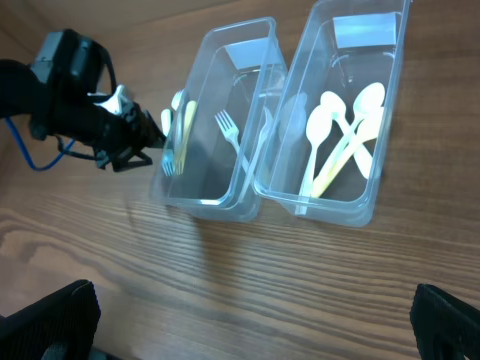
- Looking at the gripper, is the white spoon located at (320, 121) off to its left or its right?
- Right.
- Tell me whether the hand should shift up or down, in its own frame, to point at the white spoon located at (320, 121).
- Down.
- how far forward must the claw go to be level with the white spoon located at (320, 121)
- 15.6 inches.
